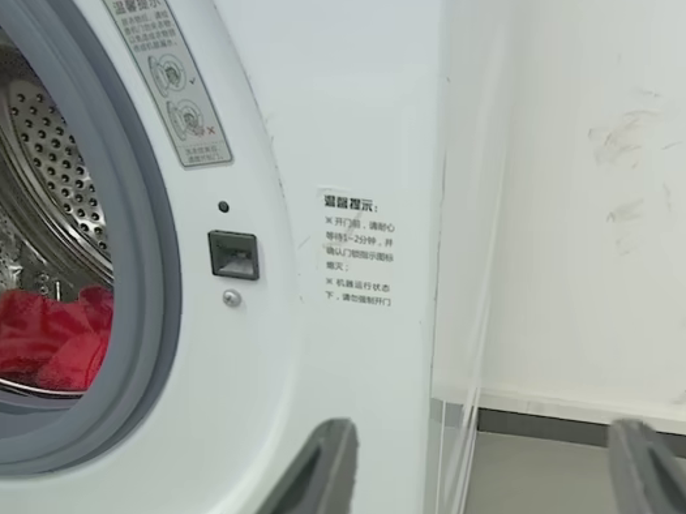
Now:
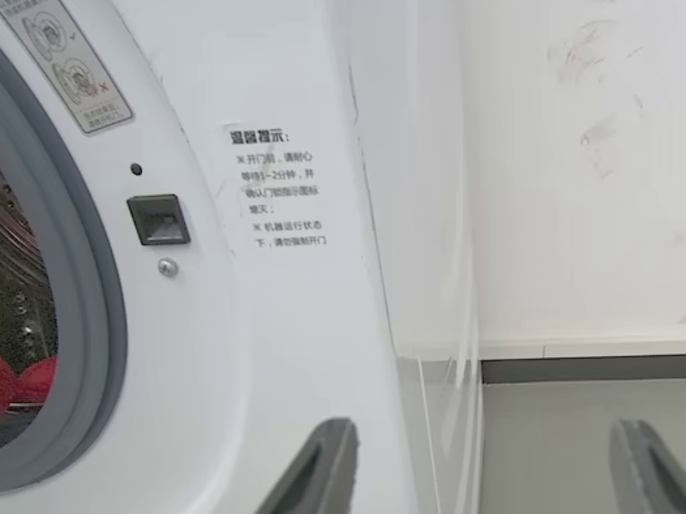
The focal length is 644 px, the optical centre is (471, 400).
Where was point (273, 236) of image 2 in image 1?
[342, 291]
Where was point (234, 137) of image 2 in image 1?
[327, 200]
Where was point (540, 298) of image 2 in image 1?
[545, 357]
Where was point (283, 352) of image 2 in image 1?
[327, 394]
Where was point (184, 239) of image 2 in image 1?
[253, 275]
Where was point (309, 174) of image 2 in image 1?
[388, 243]
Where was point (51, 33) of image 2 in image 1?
[173, 74]
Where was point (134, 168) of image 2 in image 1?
[222, 206]
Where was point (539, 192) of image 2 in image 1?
[560, 259]
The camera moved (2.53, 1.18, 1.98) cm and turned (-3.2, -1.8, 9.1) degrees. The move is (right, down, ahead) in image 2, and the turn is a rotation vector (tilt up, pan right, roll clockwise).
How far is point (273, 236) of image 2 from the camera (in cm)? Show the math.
In image 1: (342, 291)
Lens distortion: small
With the camera's turn undone = (342, 291) rotated by (3.2, 1.8, -9.1) degrees = (343, 275)
Parallax in x = 343 - 273 = 70 px
Pixels from centre = 343 - 471 = -128 px
Depth = (focal length * move right - pixels from centre * move ahead) / parallax = (644 * 2.53 - (-128) * 1.98) / 70 = (1629.32 - (-253.44)) / 70 = 1882.76 / 70 = 26.9 cm
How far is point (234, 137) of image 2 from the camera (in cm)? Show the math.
In image 1: (327, 200)
Lens distortion: small
With the camera's turn undone = (327, 200) rotated by (3.2, 1.8, -9.1) degrees = (313, 186)
Parallax in x = 313 - 234 = 79 px
Pixels from centre = 313 - 471 = -158 px
Depth = (focal length * move right - pixels from centre * move ahead) / parallax = (644 * 2.53 - (-158) * 1.98) / 79 = (1629.32 - (-312.84)) / 79 = 1942.16 / 79 = 24.6 cm
